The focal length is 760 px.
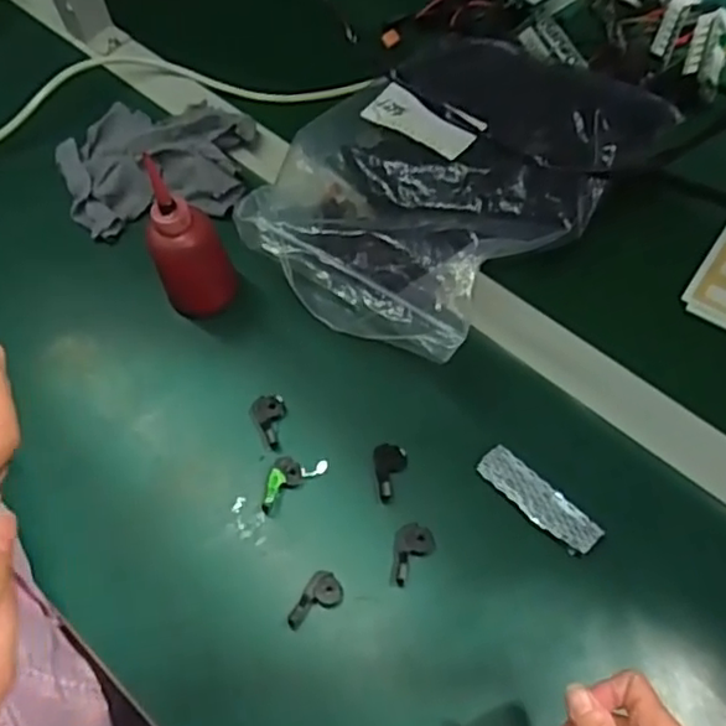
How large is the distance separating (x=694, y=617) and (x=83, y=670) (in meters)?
0.444

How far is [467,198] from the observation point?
66.2 cm

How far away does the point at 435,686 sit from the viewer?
532 mm

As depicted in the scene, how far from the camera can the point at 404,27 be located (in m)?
0.866

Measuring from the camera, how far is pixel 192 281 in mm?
643

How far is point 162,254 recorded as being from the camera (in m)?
0.624

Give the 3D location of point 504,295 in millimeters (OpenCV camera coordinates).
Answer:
(123, -58, 654)

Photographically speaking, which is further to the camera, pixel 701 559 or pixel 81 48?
pixel 81 48

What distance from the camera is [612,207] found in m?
0.720

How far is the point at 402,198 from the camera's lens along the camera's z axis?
2.148 ft

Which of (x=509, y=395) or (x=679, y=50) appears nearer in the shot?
(x=509, y=395)

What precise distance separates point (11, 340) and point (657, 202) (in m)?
0.660

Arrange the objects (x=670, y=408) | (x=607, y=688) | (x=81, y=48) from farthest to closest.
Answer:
1. (x=81, y=48)
2. (x=670, y=408)
3. (x=607, y=688)

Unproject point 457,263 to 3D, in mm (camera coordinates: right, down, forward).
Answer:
(73, -77, 585)

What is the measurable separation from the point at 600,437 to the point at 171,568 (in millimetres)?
353

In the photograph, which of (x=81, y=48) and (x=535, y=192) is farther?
(x=81, y=48)

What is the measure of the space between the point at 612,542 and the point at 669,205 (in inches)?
13.62

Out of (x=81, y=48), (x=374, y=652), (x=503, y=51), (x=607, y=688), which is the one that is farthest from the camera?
(x=81, y=48)

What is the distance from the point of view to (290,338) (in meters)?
0.665

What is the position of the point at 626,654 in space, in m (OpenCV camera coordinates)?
(0.183, 0.203, 0.527)

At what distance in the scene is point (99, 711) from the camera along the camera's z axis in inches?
22.89

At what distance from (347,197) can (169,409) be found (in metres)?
0.261

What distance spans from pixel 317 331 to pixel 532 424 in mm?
200
